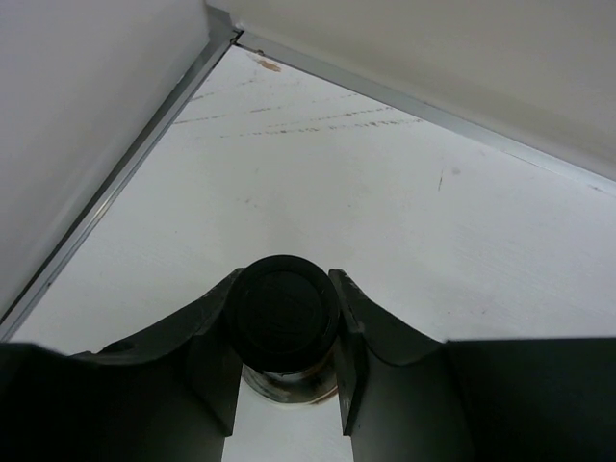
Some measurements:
How far from the camera would you say the surface at (581, 82) is in meters?
0.336
In this image, which is closer: the surface at (376, 421) or the surface at (489, 272)?
surface at (376, 421)
Depth to the surface at (257, 290), please. Use meters.
0.107
The surface at (250, 285) — depth in meters?
0.108
For the log: distance between the surface at (254, 138) and the surface at (581, 82) in meters?
0.315
